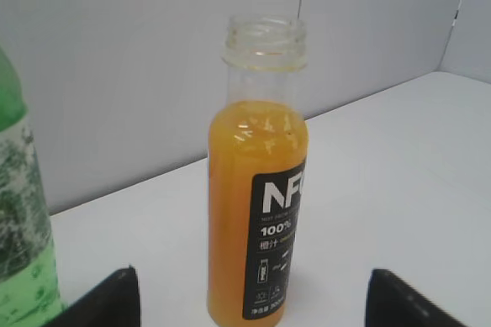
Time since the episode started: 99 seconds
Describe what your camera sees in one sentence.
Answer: A clear bottle of orange liquid with a black label stands on a white surface, with part of a green bottle at the left edge and two dark gripper tips at the bottom.
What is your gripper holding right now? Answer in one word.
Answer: Nothing
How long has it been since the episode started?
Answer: It has been 99 seconds since the episode started.
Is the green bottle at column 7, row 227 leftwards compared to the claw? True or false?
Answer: True.
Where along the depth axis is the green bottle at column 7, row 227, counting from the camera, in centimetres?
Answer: 15.0
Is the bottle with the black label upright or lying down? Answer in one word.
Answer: Upright
